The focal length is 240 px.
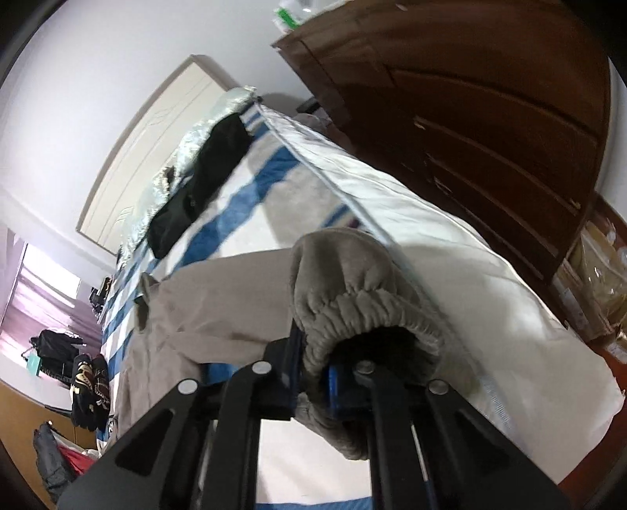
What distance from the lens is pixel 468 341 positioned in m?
0.16

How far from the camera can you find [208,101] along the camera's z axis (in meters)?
1.29

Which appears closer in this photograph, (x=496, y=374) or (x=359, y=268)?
(x=359, y=268)

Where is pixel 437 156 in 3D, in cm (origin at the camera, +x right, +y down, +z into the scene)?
(36.3, -30.6, 59.9)

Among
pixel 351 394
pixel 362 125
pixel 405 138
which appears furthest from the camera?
pixel 362 125

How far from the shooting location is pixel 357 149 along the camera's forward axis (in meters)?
1.28

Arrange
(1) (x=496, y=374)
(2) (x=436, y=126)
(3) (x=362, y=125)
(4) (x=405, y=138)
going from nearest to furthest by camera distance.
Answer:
(1) (x=496, y=374) < (2) (x=436, y=126) < (4) (x=405, y=138) < (3) (x=362, y=125)

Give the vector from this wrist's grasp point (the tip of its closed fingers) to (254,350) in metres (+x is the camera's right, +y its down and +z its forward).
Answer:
(-0.064, 0.059, 0.109)

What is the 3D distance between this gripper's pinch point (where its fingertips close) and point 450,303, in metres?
0.13

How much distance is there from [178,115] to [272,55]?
80.9 cm

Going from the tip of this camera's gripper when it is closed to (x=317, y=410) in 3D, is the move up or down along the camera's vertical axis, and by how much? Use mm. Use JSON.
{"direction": "down", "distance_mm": 26}

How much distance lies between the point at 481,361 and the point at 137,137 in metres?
2.00

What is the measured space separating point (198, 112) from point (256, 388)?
1.83 metres

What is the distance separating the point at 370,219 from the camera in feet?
0.91

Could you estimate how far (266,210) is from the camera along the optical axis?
0.42 metres

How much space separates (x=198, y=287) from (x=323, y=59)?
813mm

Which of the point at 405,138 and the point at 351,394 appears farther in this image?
the point at 405,138

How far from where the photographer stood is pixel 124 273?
4.247 ft

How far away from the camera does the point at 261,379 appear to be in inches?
2.82

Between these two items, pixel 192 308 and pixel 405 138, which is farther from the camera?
pixel 405 138

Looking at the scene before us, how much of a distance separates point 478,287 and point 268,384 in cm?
19.2

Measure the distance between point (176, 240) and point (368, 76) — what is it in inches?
31.21

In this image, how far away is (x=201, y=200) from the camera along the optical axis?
0.64 meters

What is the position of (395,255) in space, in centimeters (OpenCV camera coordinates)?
(8.4, -0.5, 24.1)

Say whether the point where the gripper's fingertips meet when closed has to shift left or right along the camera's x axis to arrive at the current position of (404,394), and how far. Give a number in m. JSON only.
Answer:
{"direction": "right", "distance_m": 0.027}

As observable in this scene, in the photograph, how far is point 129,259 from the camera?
4.474 ft

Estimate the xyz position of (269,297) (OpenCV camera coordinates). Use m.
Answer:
(-0.056, 0.047, 0.293)
